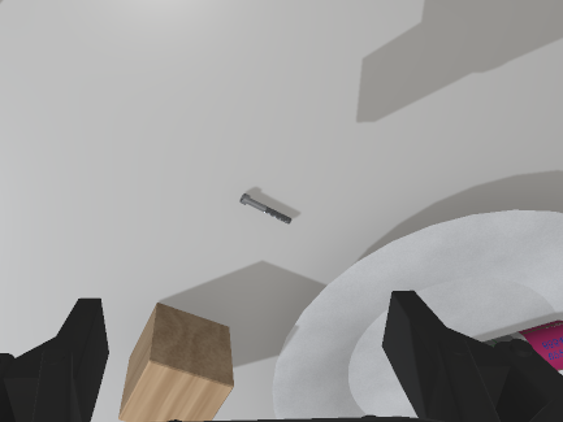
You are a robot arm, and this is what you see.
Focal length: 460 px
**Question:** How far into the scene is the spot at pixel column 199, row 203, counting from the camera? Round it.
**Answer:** 19 cm.

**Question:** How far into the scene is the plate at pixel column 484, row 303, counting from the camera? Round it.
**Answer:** 24 cm.

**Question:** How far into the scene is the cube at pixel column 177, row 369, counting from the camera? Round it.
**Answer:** 19 cm.

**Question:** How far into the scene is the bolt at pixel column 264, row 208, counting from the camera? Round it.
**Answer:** 20 cm.

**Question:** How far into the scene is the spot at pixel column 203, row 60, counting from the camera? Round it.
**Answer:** 17 cm.

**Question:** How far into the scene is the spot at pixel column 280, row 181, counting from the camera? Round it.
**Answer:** 20 cm.

